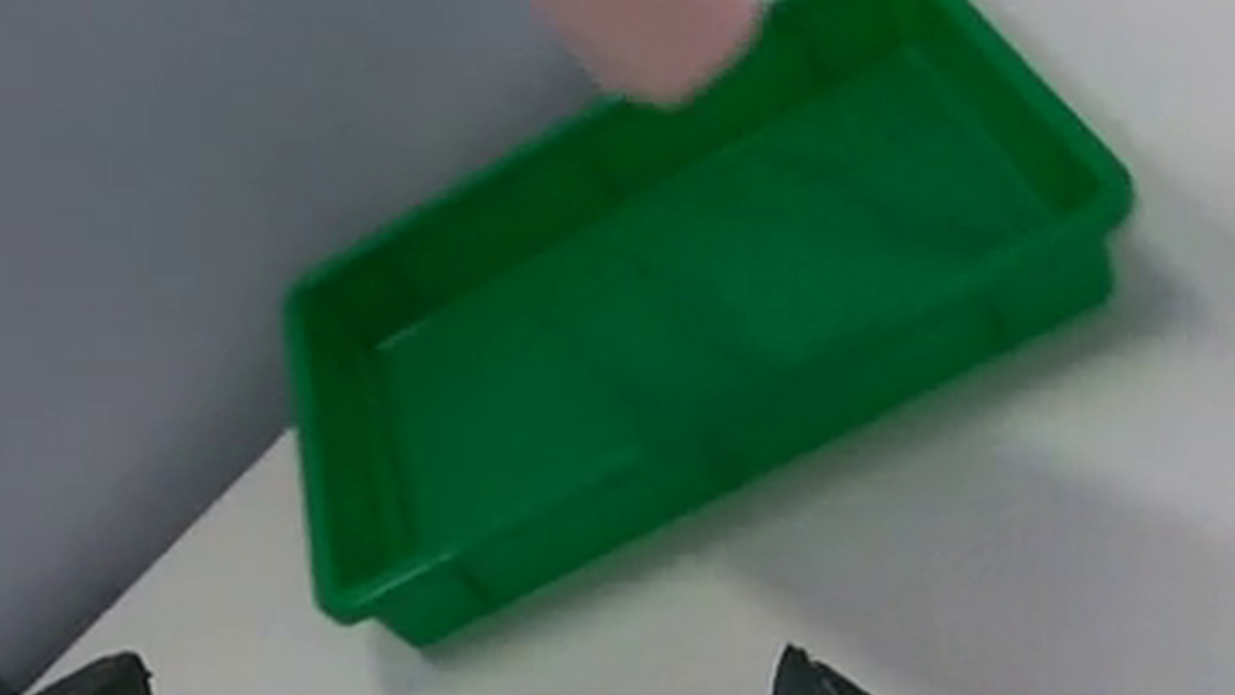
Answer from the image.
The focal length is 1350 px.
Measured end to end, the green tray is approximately 37 cm.
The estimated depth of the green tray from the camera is 68 cm.
